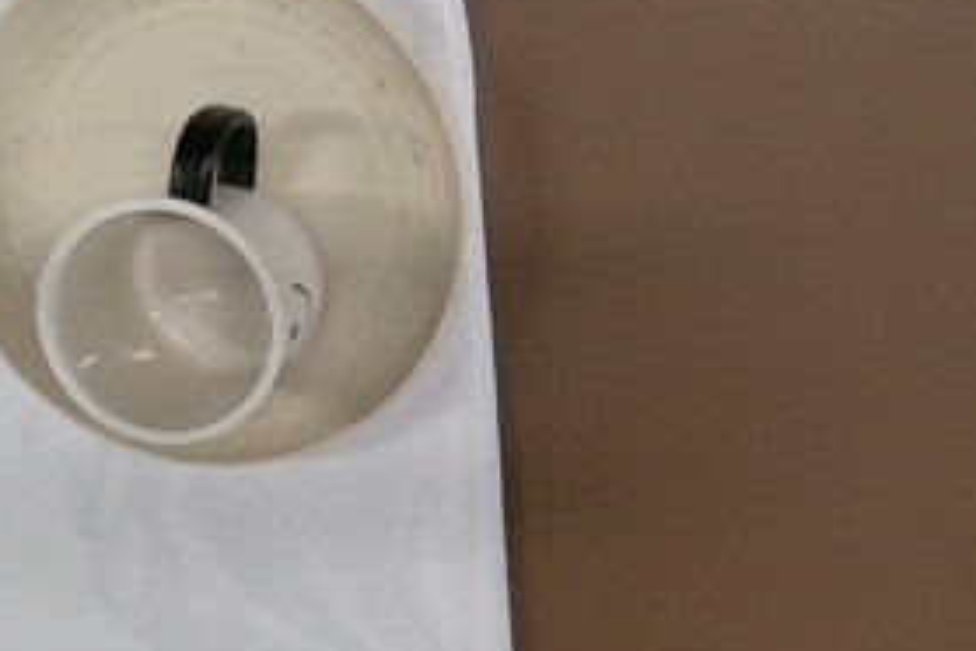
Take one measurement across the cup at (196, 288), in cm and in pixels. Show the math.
Real size ≈ 11.4 cm
Opposite edges: (75, 399), (285, 208)
Size in the image = √((285 - 75)² + (399 - 208)²) = 284 px
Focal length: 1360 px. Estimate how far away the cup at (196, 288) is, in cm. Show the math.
Distance from the camera = focal length × real size / size in the image = 1360 × 11.4 / 284 = 54.6 cm
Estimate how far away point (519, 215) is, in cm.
60.0
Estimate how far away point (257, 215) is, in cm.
55.3
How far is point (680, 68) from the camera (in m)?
0.583
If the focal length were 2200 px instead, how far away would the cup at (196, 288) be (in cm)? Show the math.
Distance from the camera = focal length × real size / size in the image = 2200 × 11.4 / 284 = 88.3 cm
